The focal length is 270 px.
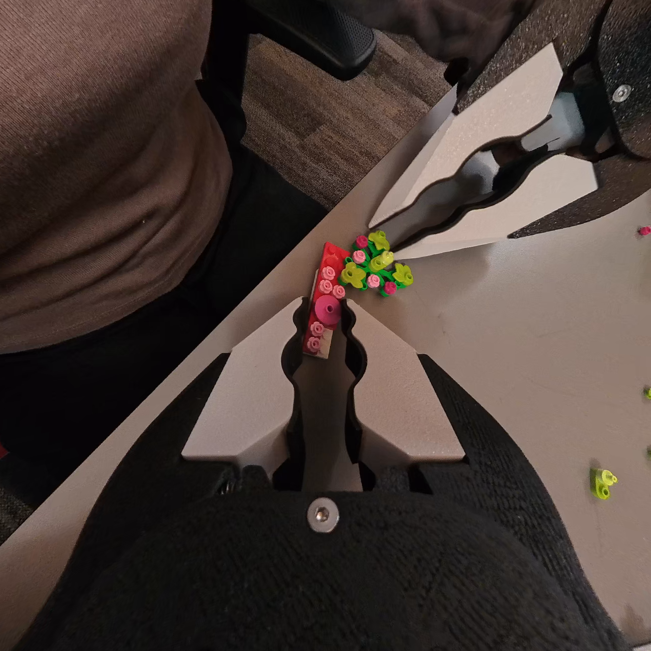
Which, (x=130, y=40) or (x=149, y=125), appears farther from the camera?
(x=149, y=125)

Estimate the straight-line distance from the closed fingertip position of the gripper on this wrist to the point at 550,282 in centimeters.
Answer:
16.9

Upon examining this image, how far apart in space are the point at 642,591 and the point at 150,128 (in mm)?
372

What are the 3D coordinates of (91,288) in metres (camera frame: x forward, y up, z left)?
(0.196, 0.027, 0.168)

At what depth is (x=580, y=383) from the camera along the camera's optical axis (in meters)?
0.178

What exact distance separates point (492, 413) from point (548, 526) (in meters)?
0.123

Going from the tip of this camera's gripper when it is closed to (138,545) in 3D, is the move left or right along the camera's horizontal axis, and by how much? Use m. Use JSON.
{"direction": "left", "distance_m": 0.032}

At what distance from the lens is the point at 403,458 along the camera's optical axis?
6.4 centimetres

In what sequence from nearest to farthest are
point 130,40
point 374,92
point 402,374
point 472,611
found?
point 472,611, point 402,374, point 130,40, point 374,92

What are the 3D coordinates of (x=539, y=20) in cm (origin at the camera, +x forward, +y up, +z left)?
(11.0, 12.3, -8.6)

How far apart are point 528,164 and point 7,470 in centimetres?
49.7

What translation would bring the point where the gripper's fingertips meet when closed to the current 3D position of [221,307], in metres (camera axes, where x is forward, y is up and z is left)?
(0.135, 0.006, 0.109)

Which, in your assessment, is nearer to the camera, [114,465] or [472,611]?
[472,611]

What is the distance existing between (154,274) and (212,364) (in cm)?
17.2

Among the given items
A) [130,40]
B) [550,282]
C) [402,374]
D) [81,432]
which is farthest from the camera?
[81,432]

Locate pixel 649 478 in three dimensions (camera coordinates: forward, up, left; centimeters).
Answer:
(16.9, -9.4, -20.0)

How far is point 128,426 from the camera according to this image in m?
0.123

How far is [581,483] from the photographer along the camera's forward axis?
0.159 meters

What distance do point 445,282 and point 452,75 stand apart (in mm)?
184

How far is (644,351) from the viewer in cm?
19.6

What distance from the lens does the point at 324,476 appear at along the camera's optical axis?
134 mm

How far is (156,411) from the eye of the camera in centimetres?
12.7

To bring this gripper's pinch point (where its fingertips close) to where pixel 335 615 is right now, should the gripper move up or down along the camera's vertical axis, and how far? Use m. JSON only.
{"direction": "down", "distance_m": 0.055}

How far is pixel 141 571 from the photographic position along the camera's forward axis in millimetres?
44

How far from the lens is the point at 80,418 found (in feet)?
0.740

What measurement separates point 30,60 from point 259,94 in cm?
142.4
